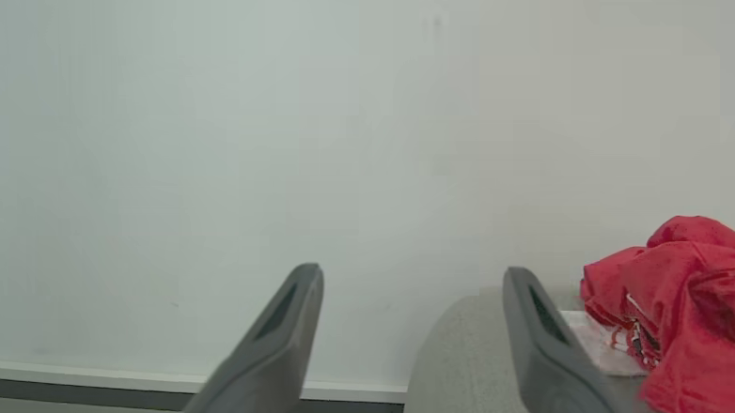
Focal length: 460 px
Of the spot at (487, 336) and the spot at (147, 286), the one nearer the lens is the spot at (487, 336).
Seen from the camera, of the spot at (628, 290) and the spot at (539, 69) the further one is the spot at (539, 69).
The spot at (414, 324) is at a depth of 66.4 cm.
The z-distance from the camera to the spot at (571, 144) is 56.1 cm.
The vector from the spot at (487, 336) to the spot at (628, 290) has a length of 13.5 cm.
